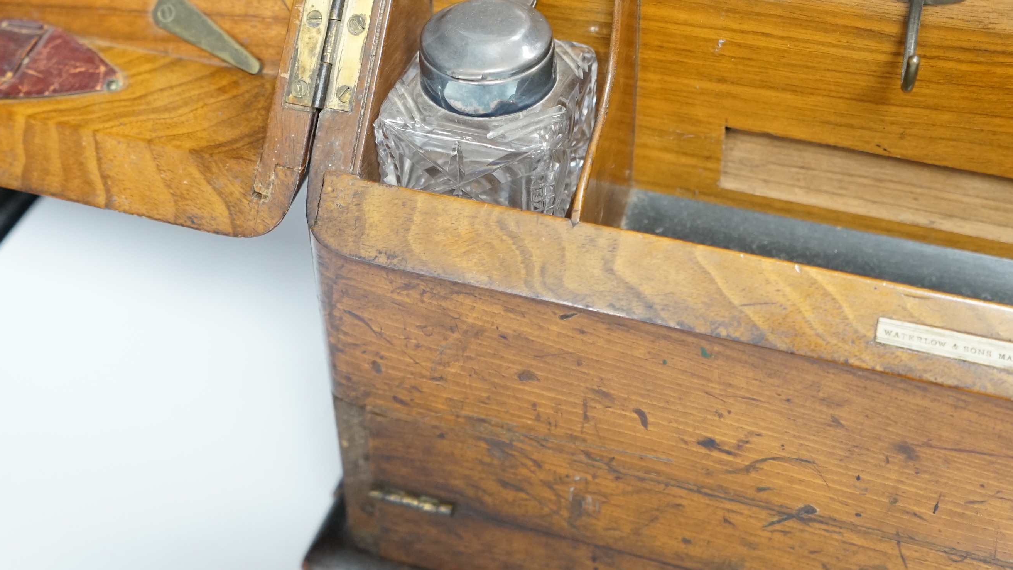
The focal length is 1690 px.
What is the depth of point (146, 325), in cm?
50.7
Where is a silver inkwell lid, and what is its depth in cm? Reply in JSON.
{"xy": [489, 54], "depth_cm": 37.6}
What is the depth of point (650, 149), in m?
0.448
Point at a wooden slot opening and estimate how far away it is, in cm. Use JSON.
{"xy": [909, 192], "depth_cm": 43.8}
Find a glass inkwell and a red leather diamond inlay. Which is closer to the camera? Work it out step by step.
Glass inkwell: at (491, 107), depth ≈ 38.0 cm
Red leather diamond inlay: at (8, 60), depth ≈ 43.9 cm
Compare the depths: 38.0 < 43.9
Closer: glass inkwell
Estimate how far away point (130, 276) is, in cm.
52.1
